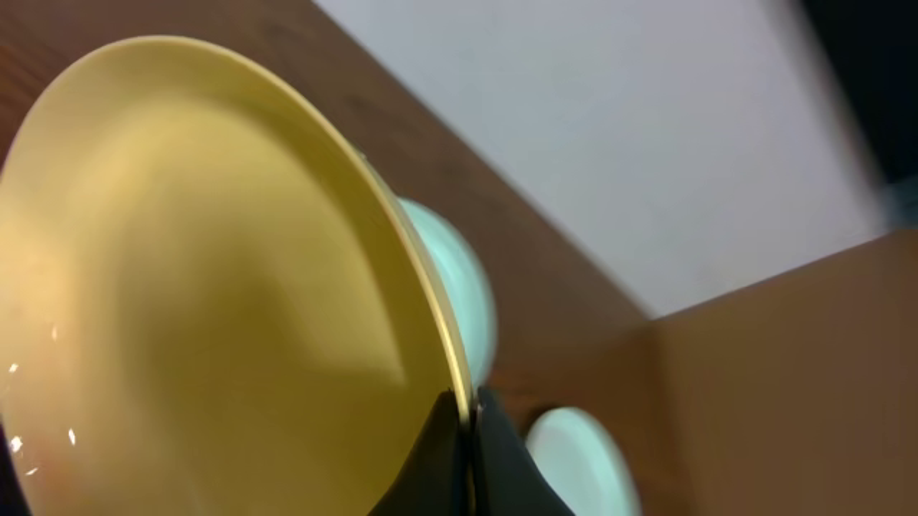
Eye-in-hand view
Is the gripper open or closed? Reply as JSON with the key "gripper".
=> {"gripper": "closed"}
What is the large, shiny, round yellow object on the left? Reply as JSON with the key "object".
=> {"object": "plate or shallow dish"}
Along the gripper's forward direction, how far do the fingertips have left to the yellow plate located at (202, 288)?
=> 5.4 centimetres
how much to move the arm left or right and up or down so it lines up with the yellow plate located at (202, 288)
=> 7.8 centimetres to the left, 0.2 centimetres up
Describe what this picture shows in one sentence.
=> A close-up from a gripper's camera shows dark fingertips at the rim of a large, shiny yellow dish, with blurry pale round items on a brown surface behind it.
